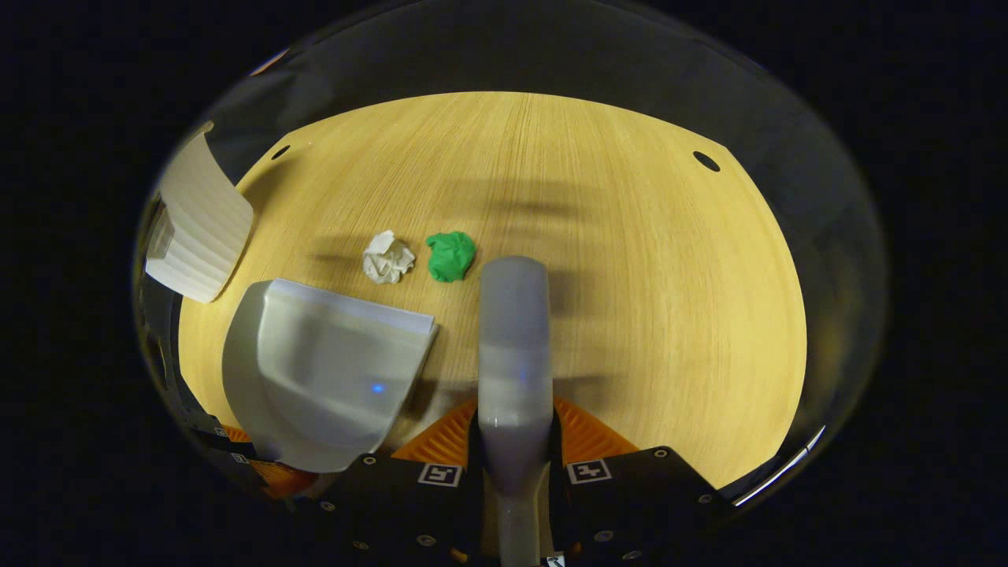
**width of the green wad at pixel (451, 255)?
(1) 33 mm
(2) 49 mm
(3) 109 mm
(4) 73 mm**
1

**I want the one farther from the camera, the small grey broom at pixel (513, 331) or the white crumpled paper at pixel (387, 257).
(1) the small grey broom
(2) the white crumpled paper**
2

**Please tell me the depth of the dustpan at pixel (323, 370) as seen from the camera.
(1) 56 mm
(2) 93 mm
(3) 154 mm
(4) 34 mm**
3

